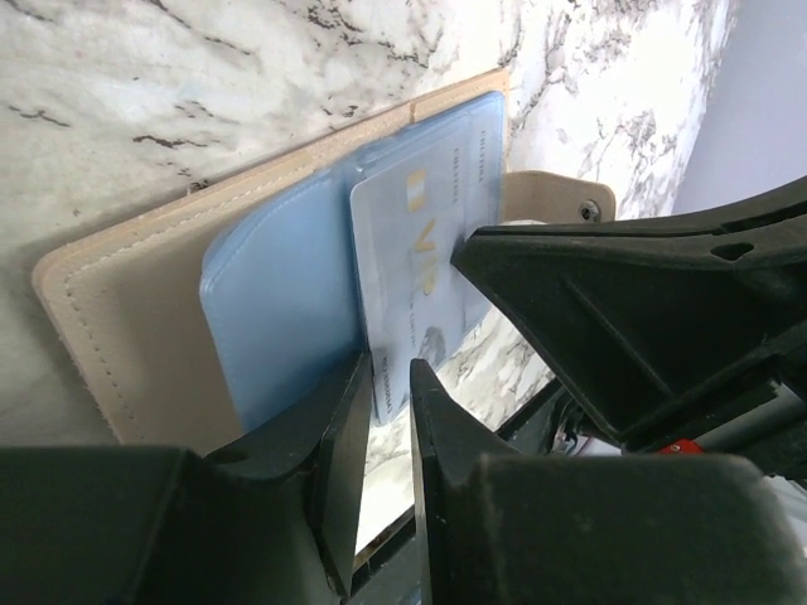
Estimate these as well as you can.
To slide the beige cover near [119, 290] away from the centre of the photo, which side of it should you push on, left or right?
Right
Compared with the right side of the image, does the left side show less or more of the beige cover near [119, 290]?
More
